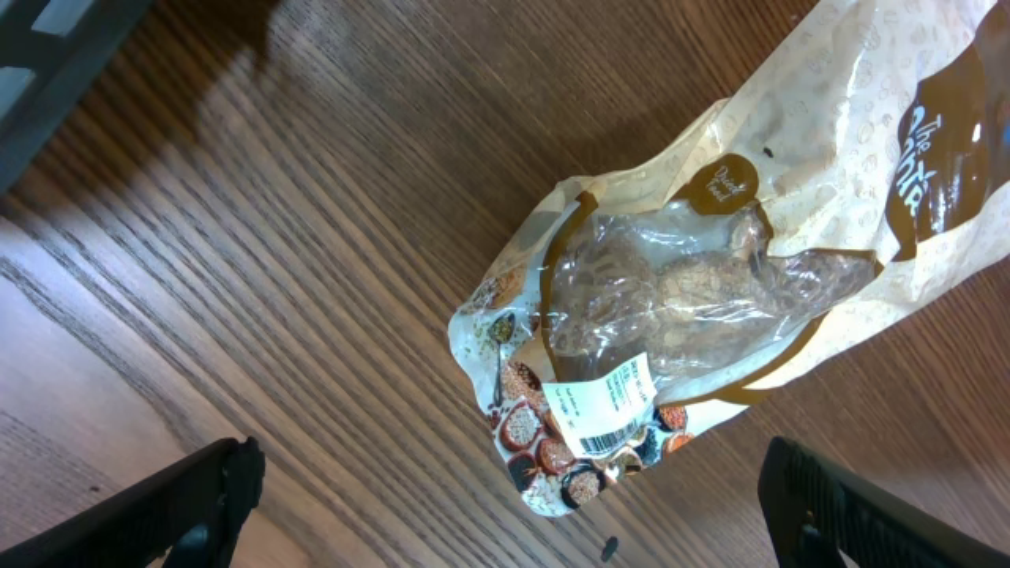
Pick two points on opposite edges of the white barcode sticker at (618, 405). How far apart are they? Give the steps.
True size ~ 3.7 cm
Opposite edges: (558, 424), (653, 395)
Apparent size = sqrt((653 - 558)**2 + (424 - 395)**2) = 99 px
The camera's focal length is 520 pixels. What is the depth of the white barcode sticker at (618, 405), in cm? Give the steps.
Depth = focal length * true size / apparent size = 520 * 3.7 / 99 = 19.4 cm
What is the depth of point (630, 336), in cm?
16.9
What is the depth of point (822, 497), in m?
0.076
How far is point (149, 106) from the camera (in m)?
0.166
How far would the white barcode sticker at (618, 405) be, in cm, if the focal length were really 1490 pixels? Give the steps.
Depth = focal length * true size / apparent size = 1490 * 3.7 / 99 = 55.7 cm
